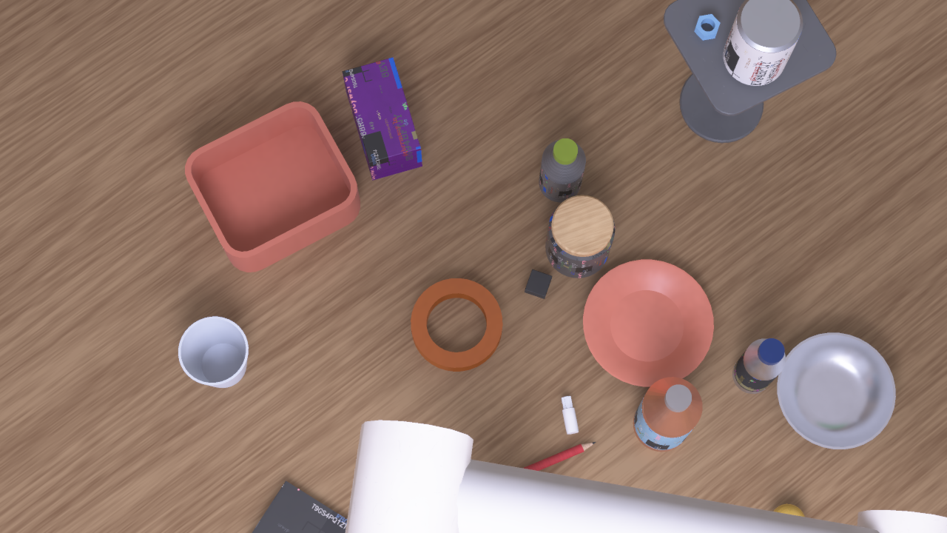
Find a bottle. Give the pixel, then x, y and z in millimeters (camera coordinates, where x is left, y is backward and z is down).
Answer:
(759, 365), at (-340, -1978, 117)

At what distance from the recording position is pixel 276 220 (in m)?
2.14

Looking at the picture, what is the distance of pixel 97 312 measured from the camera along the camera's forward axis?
2113 millimetres

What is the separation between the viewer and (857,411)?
2.08m

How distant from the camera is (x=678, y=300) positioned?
211.4 cm

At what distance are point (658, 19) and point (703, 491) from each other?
63.1 cm

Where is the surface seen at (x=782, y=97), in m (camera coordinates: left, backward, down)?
(-0.407, -2.193, -0.223)

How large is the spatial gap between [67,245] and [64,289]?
0.193ft

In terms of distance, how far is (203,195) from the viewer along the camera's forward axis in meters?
2.15

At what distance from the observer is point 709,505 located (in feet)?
4.83

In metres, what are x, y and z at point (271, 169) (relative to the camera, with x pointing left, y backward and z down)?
(0.263, -2.161, -0.126)

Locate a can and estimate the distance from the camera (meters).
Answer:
[762, 40], 1.847 meters

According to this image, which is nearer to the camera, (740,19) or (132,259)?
(740,19)

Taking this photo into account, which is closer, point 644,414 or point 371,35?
point 644,414

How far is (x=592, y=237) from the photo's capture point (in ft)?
6.65

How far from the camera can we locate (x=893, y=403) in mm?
2049

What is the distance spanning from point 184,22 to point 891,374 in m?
1.02

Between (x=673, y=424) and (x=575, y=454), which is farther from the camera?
(x=575, y=454)

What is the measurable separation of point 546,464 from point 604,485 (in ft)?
2.01
